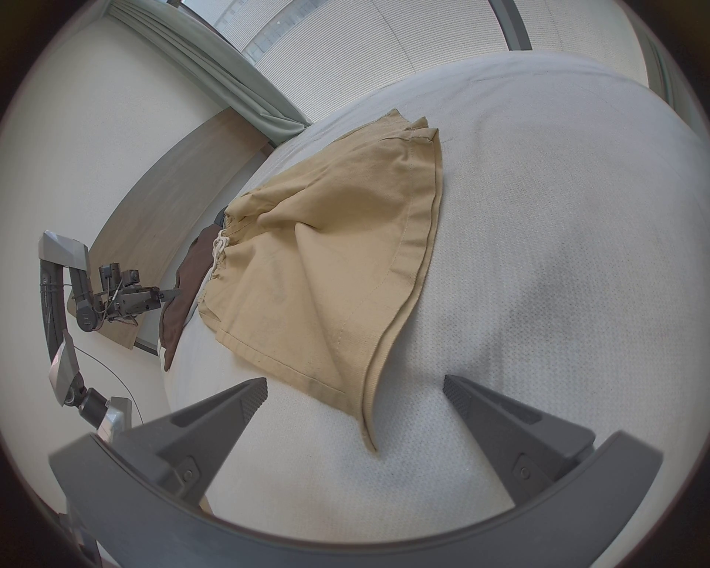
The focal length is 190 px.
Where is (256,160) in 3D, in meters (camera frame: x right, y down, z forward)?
(-0.655, -0.831, 1.064)

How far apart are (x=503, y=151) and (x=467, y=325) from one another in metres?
0.151

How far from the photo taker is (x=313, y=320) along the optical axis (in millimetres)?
141

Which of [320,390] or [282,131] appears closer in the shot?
[320,390]

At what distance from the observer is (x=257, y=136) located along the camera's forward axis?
1027 mm

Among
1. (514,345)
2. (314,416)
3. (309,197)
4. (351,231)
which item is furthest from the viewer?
(309,197)

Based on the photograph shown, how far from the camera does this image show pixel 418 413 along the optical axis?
7.5 cm

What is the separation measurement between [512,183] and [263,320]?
23.1 centimetres

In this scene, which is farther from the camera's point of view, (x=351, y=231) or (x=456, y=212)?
(x=351, y=231)

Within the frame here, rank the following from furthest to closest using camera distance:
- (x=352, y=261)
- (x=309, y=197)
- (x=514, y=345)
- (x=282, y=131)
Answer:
(x=282, y=131), (x=309, y=197), (x=352, y=261), (x=514, y=345)

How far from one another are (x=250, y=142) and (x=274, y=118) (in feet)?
0.774

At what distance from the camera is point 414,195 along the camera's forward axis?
13.0 centimetres

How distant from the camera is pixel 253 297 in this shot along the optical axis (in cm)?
18.8

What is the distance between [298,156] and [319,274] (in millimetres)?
560

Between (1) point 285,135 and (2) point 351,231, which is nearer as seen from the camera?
(2) point 351,231

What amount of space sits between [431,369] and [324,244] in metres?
0.123

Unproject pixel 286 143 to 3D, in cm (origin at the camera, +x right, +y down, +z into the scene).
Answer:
(-41.0, -85.0, 95.8)

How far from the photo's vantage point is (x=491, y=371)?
0.067 meters

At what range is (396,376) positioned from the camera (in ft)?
0.294

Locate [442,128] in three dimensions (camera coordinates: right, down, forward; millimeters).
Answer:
(105, -186, 176)

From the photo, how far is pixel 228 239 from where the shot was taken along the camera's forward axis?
37.0 cm

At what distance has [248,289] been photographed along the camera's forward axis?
196 mm

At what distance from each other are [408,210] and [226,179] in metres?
1.238
